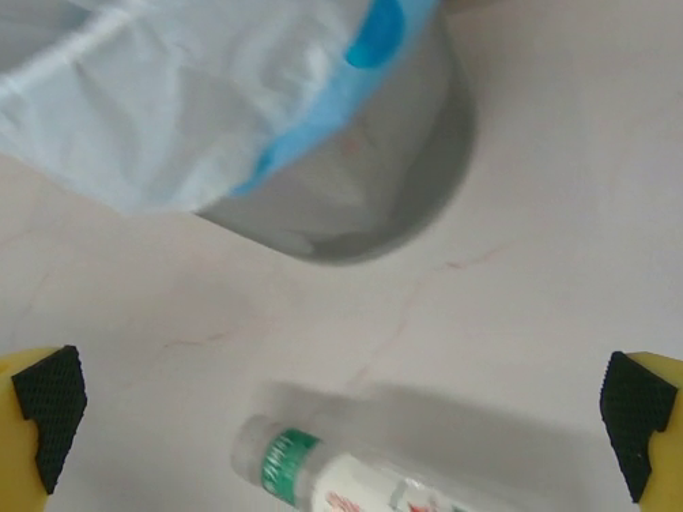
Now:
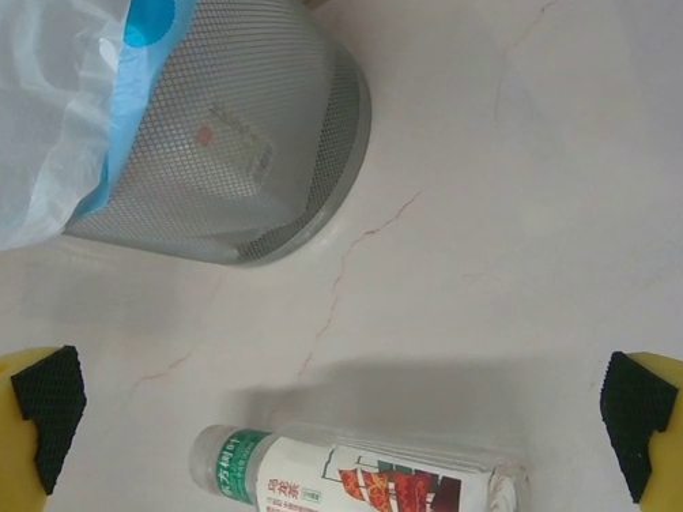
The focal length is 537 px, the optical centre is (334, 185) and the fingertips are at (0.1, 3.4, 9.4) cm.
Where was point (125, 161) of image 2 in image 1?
[289, 164]
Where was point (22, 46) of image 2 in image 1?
[253, 43]
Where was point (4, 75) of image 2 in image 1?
[223, 65]
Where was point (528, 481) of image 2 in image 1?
out of view
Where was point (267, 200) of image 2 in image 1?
[363, 211]
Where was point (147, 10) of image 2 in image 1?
[376, 33]
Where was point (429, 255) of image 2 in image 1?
[511, 306]
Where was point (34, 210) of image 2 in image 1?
[183, 190]
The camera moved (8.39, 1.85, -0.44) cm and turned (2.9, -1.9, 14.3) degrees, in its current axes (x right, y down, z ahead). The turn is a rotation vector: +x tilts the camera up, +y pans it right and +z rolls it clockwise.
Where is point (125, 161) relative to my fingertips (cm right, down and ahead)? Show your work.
Match in image 1: (289, 164)
Lens distortion: small
Corrected for the turn = (289, 164) rotated by (-2.9, 1.9, -14.3) degrees = (306, 200)
Shift in x = 306 - 125 = 181 px
Pixels from centre = 306 - 334 = -28 px
Depth = (focal length * move right - pixels from centre * move ahead) / shift = (537 * 8.39 - (-28) * (-0.44)) / 181 = (4505.43 - 12.32) / 181 = 4493.11 / 181 = 24.8 cm
Right of the camera = (x - centre x) * depth / focal length = (125 - 334) * 24.8 / 537 = -9.7 cm
Down from the camera = (y - centre y) * depth / focal length = (161 - 185) * 24.8 / 537 = -1.1 cm
Offset = (right, down, depth) - fingertips = (-9.7, -1.1, 24.8) - (0.1, 3.4, 9.4) = (-9.8, -4.5, 15.4) cm
Is that point where the fingertips would close? no
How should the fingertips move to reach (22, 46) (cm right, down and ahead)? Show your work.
Match in image 1: (253, 43)
Lens distortion: small
Corrected for the turn = (253, 43) rotated by (-2.9, 1.9, -14.3) degrees = (243, 94)
Shift in x = 243 - 22 = 221 px
Pixels from centre = 243 - 334 = -91 px
Depth = (focal length * move right - pixels from centre * move ahead) / shift = (537 * 8.39 - (-91) * (-0.44)) / 221 = (4505.43 - 40.04) / 221 = 4465.39 / 221 = 20.2 cm
Right of the camera: about -11.9 cm
Down from the camera: about -5.3 cm
Offset = (right, down, depth) - fingertips = (-11.9, -5.3, 20.2) - (0.1, 3.4, 9.4) = (-12.0, -8.7, 10.8) cm
Is that point where the fingertips would close? no
